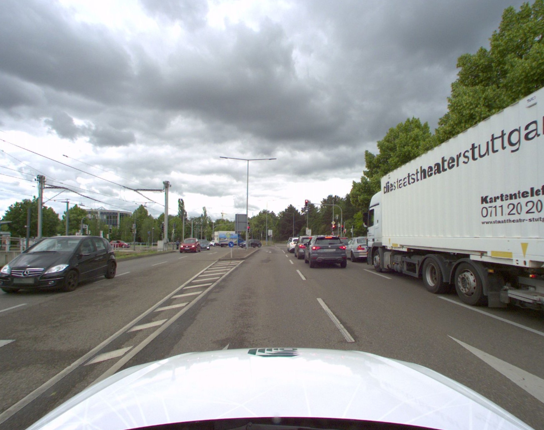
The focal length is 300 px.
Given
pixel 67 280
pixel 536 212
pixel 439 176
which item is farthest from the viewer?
pixel 67 280

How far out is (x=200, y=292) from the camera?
8.24m

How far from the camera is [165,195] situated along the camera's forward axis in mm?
34854

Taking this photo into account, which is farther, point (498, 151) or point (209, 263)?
point (209, 263)

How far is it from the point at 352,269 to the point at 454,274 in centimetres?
624

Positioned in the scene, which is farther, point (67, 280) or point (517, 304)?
point (67, 280)

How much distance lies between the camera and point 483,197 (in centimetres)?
592

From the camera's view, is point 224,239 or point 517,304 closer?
point 517,304

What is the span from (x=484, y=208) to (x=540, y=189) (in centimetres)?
125

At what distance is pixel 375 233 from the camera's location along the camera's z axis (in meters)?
12.4

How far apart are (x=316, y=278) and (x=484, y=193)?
584 centimetres

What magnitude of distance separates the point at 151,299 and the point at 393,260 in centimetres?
815

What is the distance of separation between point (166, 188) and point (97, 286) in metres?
27.1

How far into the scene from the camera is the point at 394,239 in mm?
10254

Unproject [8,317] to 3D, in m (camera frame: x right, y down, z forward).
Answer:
(-5.15, 1.97, 5.71)

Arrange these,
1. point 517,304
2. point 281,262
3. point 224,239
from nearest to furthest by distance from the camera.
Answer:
1. point 517,304
2. point 281,262
3. point 224,239

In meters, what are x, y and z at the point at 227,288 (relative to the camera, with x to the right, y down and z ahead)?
(-1.34, 2.17, 8.91)

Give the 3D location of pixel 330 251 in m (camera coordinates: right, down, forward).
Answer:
(2.62, 1.63, 13.68)

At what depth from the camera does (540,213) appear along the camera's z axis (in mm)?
4622

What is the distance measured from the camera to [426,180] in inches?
322

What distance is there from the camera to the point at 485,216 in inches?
230

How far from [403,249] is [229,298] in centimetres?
582

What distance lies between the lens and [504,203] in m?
5.37
